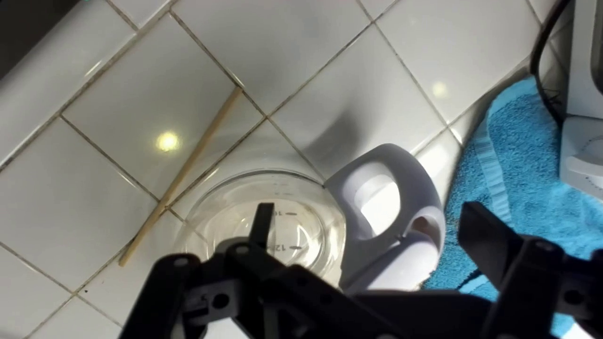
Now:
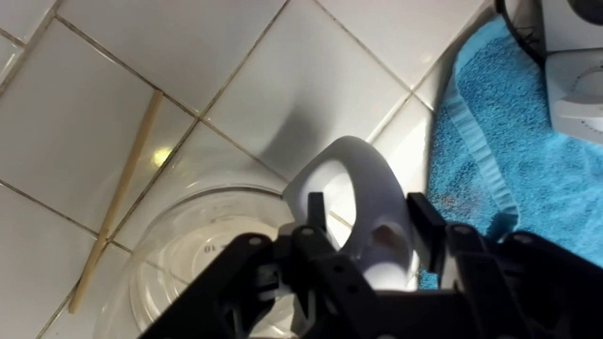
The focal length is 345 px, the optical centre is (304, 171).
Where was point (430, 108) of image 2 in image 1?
[460, 142]
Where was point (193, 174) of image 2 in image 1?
[250, 163]
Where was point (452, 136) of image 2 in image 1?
[475, 170]
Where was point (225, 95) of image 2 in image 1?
[293, 101]
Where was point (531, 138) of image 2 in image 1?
[540, 183]
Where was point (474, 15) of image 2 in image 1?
[511, 71]
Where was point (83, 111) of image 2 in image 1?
[172, 93]
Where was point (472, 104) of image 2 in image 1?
[496, 146]
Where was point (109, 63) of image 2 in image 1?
[204, 57]
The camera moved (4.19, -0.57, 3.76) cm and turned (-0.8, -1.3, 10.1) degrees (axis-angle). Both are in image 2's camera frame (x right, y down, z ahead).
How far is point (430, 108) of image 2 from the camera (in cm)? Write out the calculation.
Same point in image 1: (460, 142)
Lens distortion: small
With the camera's turn undone = (460, 142) rotated by (0.8, 1.3, -10.1) degrees = (462, 109)
Disparity in x = 462 - 430 = 32 px
Pixels from centre = 462 - 304 = 158 px
Depth = (focal length · move right - pixels from centre · move ahead) / disparity = (345 · 4.19 - 158 · 3.76) / 32 = (1445.55 - 594.08) / 32 = 851.47 / 32 = 26.6 cm
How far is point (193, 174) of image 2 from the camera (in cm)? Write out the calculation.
Same point in image 1: (250, 163)
Lens distortion: small
With the camera's turn undone = (250, 163) rotated by (0.8, 1.3, -10.1) degrees = (257, 167)
Disparity in x = 257 - 193 = 64 px
Pixels from centre = 257 - 304 = -47 px
Depth = (focal length · move right - pixels from centre · move ahead) / disparity = (345 · 4.19 - (-47) · 3.76) / 64 = (1445.55 - (-176.72)) / 64 = 1622.27 / 64 = 25.3 cm
